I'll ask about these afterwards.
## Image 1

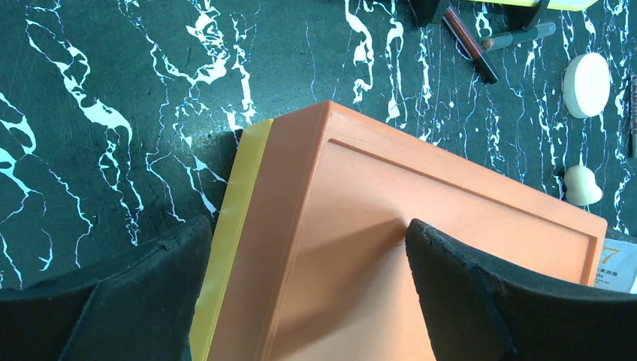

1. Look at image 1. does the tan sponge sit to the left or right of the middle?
right
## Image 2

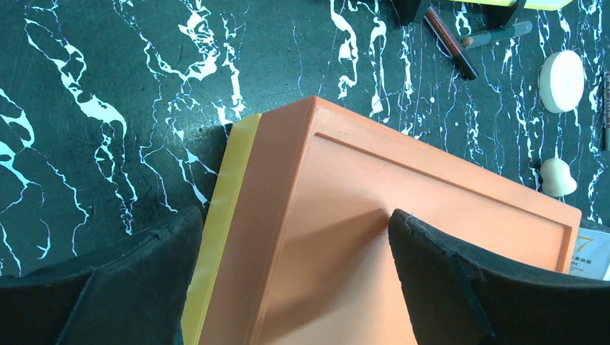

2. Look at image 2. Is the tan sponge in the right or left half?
right
